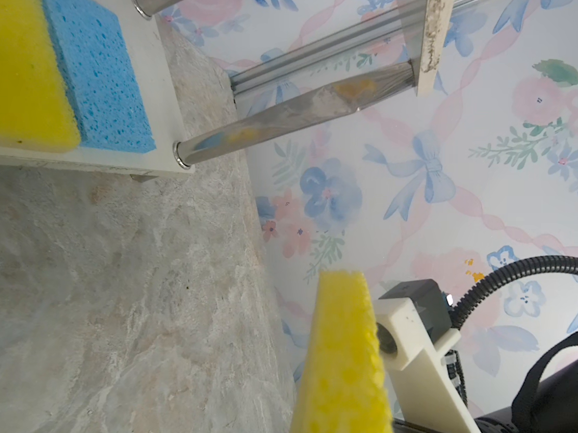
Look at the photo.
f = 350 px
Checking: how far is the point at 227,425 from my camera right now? Approximately 18.7in.
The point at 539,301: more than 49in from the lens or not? no
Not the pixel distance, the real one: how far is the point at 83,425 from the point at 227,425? The distance is about 8.5in.
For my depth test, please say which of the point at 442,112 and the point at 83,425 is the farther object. It would be the point at 442,112.
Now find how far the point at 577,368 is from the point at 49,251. About 16.1in, straight-line.
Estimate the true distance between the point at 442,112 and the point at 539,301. About 15.5in.
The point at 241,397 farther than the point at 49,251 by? Estimated 7.5in.
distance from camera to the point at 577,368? 7.2in, roughly.
